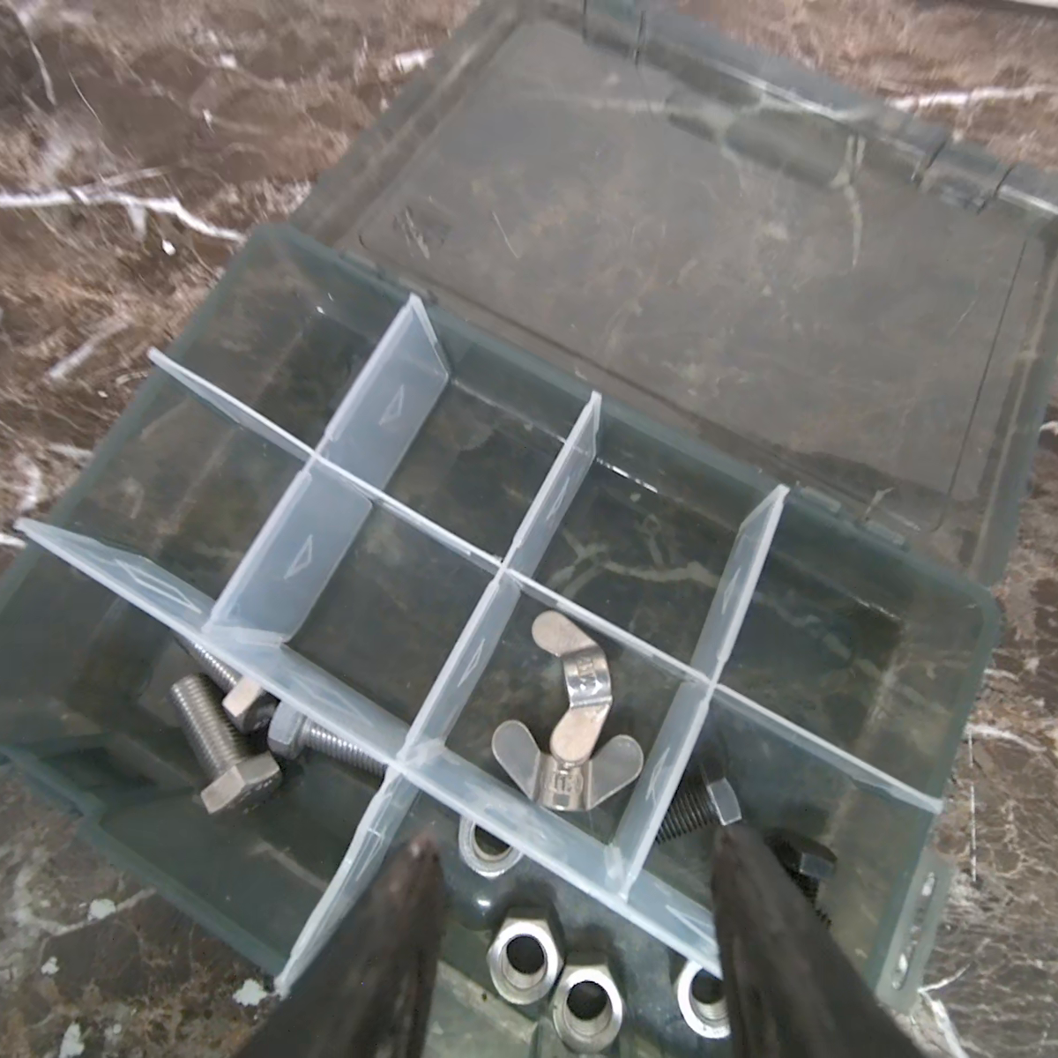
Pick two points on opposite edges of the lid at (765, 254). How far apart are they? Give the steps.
Actual size ≈ 32.2 cm
Edge pixels: (415, 83), (1046, 392)
Size in pixels = √((1046 - 415)² + (392 - 83)²) = 703 px
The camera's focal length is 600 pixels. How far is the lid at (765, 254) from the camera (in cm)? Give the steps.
Depth = focal length · actual size / size in pixels = 600 · 32.2 / 703 = 27.5 cm
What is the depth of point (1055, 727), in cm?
22.8
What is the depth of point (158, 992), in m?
0.212
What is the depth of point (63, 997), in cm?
21.2
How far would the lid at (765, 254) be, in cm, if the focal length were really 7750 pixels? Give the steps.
Depth = focal length · actual size / size in pixels = 7750 · 32.2 / 703 = 355.0 cm
